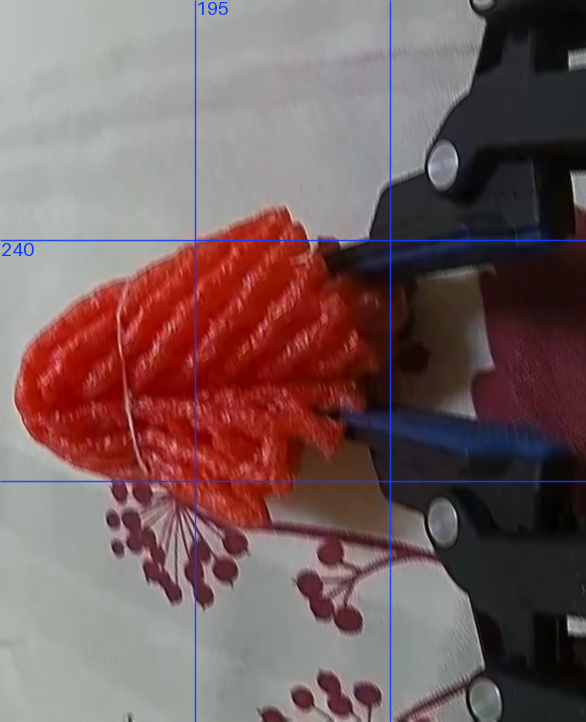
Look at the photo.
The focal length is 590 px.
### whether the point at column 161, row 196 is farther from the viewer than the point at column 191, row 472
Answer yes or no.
Yes

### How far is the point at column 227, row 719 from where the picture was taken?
5.7 inches

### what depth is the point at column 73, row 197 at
7.5 inches

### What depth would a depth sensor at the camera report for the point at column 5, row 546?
7.9 inches

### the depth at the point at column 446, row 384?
4.9 inches

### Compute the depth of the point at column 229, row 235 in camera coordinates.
4.3 inches

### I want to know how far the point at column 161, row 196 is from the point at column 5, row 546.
5.6 inches

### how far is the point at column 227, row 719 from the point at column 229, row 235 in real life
5.1 inches

